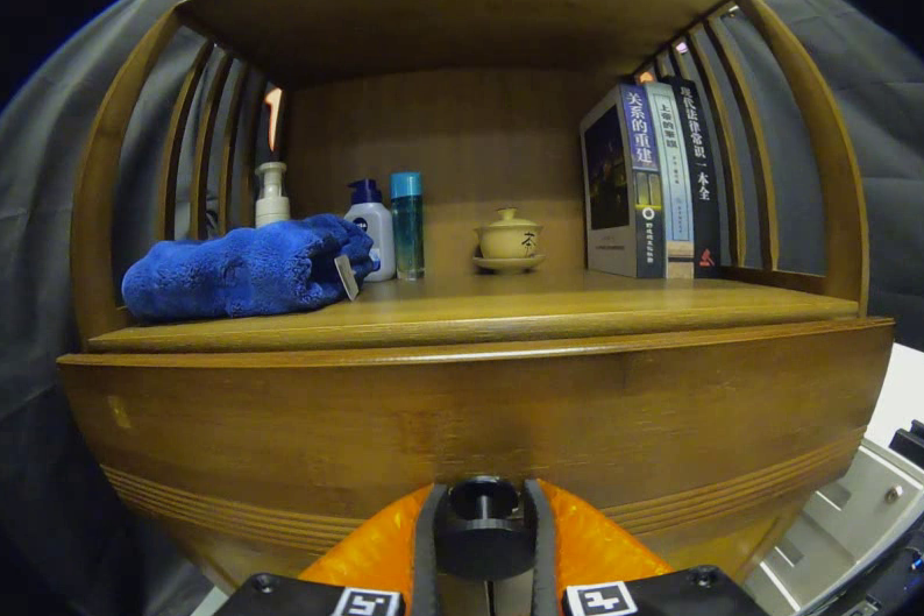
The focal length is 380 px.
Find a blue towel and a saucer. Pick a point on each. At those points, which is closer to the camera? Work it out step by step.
Blue towel: pixel (255, 273), depth: about 18.8 cm
Saucer: pixel (503, 263), depth: about 42.8 cm
Comparison: 18.8 < 42.8
Answer: blue towel
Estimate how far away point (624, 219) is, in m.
0.359
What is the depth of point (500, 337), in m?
0.159
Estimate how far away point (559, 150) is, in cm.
47.0
